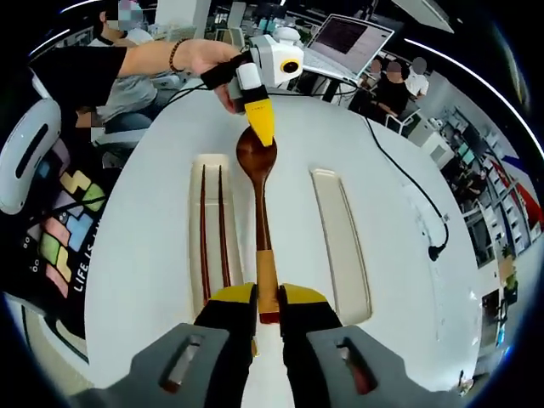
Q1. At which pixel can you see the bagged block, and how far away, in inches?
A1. bagged block not found

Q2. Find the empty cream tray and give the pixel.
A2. (340, 238)

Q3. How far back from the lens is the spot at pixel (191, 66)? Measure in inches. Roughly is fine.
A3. 7 inches

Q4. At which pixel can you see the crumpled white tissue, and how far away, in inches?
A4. not in this picture

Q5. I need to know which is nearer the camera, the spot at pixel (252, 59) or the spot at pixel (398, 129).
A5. the spot at pixel (252, 59)

